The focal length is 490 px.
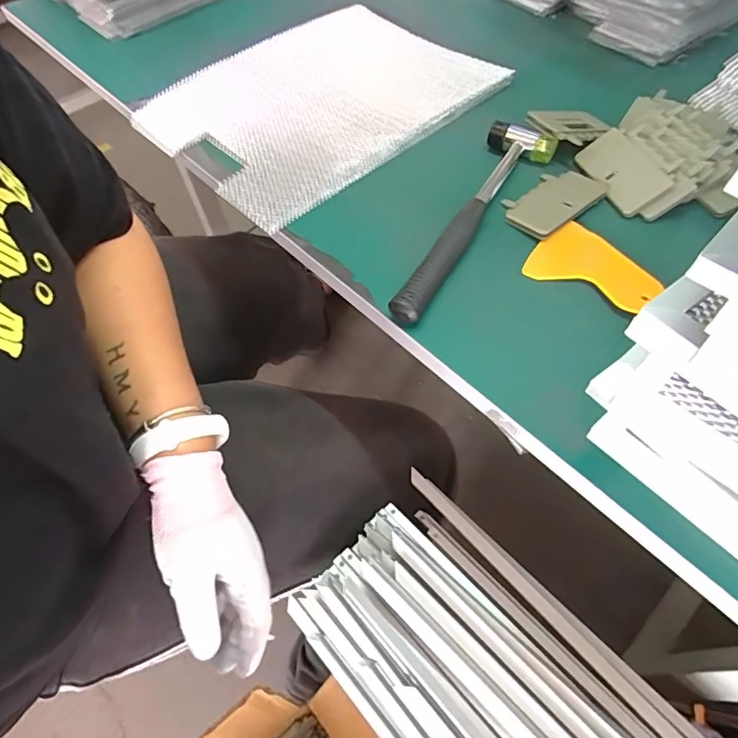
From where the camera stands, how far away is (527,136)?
44.6 centimetres

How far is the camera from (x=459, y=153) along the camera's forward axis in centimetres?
47.4

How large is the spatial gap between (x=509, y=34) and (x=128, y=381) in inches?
23.83

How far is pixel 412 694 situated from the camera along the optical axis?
369 mm

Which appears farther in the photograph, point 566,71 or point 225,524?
point 566,71

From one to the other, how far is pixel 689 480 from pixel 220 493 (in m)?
0.291

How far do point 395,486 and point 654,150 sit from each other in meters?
0.379

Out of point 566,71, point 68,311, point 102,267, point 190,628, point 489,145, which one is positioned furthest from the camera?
point 566,71

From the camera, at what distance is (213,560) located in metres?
0.335

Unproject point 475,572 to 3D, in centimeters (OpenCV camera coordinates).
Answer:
(9.7, 18.7, 44.8)

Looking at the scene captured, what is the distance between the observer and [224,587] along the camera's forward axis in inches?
13.53

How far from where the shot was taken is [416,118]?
1.613ft

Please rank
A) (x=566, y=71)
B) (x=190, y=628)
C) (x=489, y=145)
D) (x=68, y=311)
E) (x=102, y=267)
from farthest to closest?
1. (x=566, y=71)
2. (x=489, y=145)
3. (x=102, y=267)
4. (x=190, y=628)
5. (x=68, y=311)

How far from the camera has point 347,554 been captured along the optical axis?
1.493 ft

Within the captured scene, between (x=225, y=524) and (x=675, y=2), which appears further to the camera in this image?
(x=675, y=2)

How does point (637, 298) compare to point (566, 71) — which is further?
point (566, 71)

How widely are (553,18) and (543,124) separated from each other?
270mm

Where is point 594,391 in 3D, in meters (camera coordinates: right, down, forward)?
(0.111, 0.011, 0.241)

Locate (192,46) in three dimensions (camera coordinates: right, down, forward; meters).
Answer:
(-0.278, -0.507, 0.768)

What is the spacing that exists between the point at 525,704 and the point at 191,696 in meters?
0.733

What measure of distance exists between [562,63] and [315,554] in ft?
1.936

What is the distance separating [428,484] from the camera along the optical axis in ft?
1.596

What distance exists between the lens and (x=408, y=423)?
0.545 metres
